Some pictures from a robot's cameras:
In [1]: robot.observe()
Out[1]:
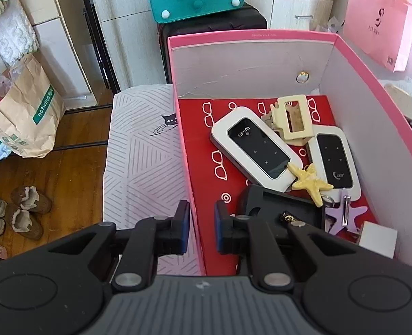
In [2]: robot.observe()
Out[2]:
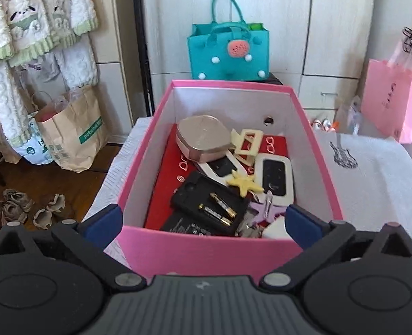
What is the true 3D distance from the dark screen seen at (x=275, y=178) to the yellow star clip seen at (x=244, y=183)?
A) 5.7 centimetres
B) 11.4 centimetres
A

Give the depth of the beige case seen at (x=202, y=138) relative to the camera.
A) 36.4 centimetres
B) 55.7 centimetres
A

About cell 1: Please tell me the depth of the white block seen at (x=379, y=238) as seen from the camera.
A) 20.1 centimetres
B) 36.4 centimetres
A

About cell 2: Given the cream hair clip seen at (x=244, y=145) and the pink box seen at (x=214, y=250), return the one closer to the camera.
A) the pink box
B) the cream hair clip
A

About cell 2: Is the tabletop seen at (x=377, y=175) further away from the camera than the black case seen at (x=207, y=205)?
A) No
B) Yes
B

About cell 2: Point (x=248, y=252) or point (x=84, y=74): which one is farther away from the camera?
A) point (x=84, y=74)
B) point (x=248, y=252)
A

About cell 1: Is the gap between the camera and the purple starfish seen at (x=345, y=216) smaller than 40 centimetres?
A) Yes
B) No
A

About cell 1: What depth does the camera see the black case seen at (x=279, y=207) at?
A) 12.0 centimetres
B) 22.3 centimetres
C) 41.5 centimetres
B

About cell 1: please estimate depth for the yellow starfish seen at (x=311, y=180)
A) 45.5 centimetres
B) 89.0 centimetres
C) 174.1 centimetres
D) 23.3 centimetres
D

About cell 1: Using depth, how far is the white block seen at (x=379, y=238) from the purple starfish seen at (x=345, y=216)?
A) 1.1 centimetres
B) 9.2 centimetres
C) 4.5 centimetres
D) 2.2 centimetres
C

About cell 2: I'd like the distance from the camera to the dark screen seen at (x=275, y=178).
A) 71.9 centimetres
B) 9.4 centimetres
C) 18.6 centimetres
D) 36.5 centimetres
D

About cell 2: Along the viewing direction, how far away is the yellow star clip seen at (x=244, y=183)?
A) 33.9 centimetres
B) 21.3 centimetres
A

